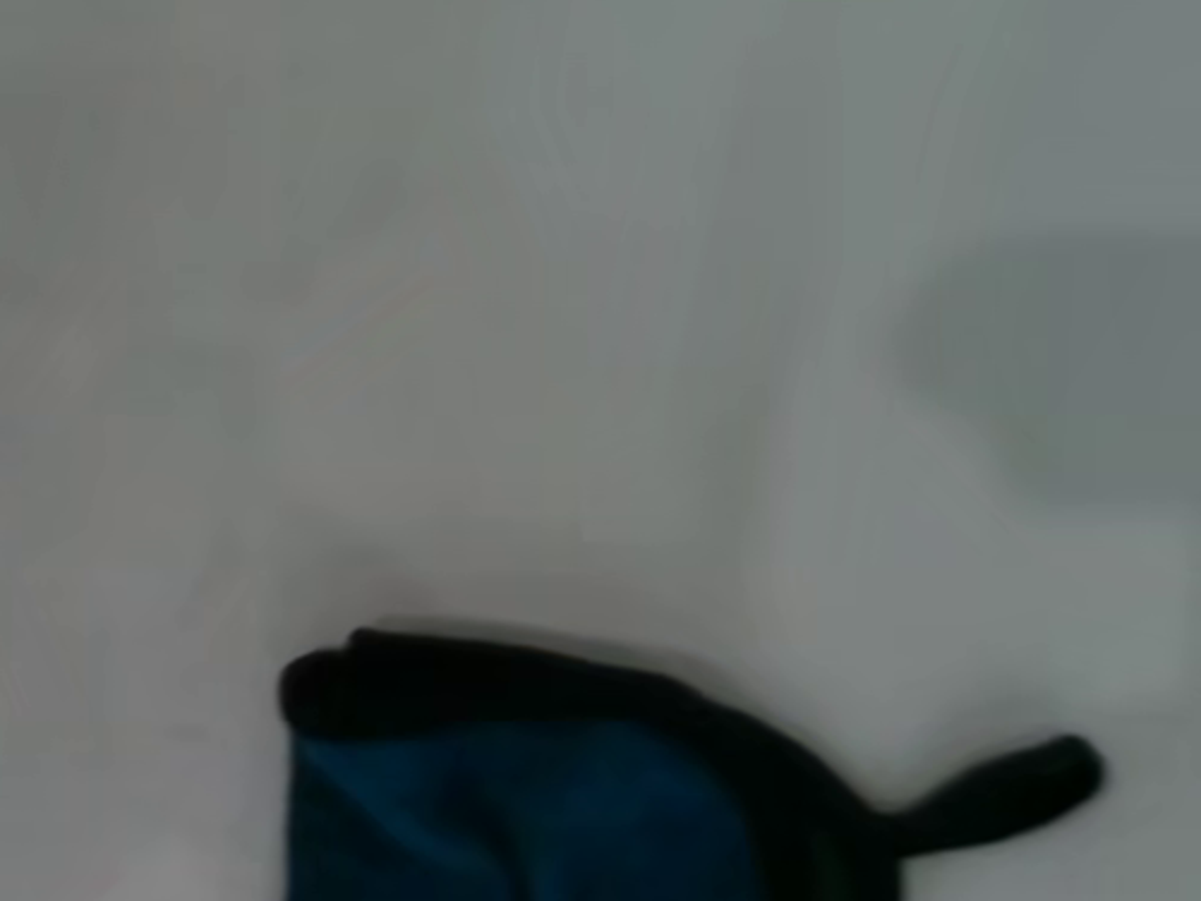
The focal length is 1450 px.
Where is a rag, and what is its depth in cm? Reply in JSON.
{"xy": [564, 823], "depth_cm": 26.9}
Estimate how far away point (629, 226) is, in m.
0.283
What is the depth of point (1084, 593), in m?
0.272
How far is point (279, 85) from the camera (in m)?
0.293
